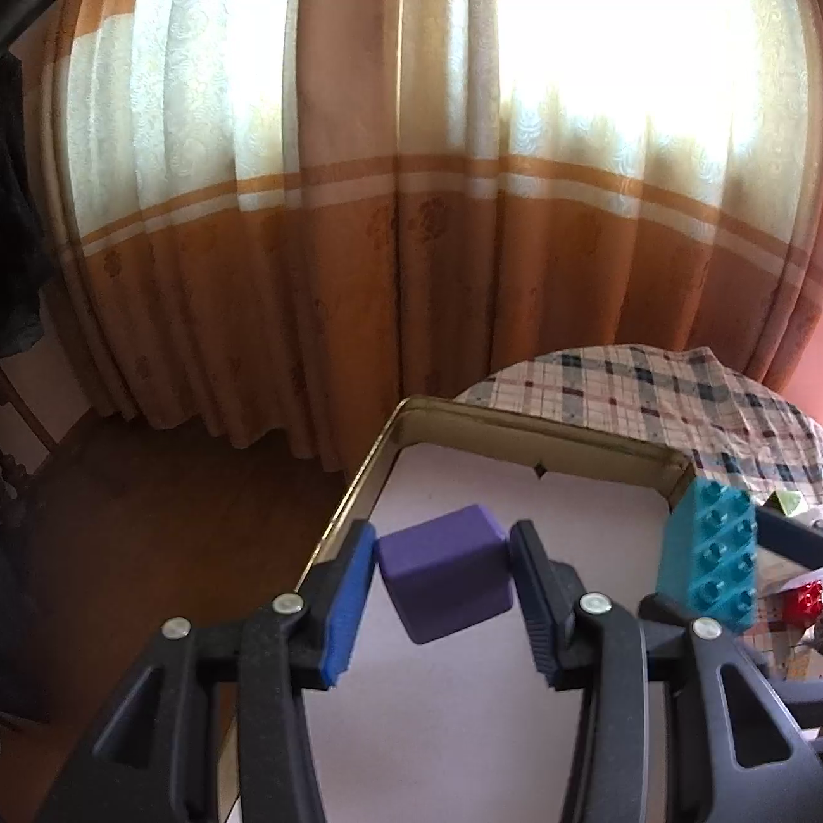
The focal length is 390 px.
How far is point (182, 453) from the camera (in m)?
1.036
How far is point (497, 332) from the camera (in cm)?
66.0
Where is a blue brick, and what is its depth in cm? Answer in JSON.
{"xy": [707, 558], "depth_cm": 10.7}
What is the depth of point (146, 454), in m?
1.023
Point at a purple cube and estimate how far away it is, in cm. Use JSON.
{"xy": [447, 578], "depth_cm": 10.7}
